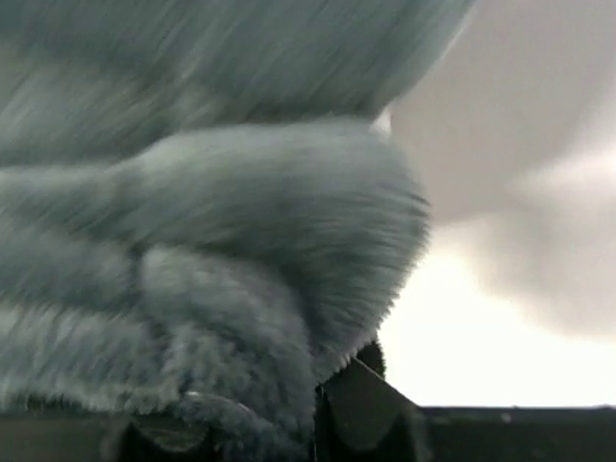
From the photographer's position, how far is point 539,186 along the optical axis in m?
0.228

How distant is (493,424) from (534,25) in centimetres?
21.9

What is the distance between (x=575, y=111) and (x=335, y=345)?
165 mm

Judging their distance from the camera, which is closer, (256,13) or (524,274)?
(256,13)

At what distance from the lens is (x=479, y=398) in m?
0.248

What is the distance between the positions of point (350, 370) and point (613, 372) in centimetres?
17.4

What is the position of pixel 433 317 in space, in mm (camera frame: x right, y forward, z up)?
(54, 251, -38)

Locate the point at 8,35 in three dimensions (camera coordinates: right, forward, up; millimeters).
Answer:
(-96, 179, 62)

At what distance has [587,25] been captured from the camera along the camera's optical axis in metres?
0.214

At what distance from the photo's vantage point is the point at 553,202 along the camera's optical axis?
0.745 feet

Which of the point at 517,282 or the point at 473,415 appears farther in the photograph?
the point at 517,282

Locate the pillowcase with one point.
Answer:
(180, 256)

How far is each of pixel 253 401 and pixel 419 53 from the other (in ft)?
0.395

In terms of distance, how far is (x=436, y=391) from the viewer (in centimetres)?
25.4

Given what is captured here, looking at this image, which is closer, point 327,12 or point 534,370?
point 327,12

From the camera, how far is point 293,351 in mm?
93

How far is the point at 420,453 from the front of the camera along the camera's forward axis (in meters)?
0.032

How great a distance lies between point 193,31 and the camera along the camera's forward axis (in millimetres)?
169
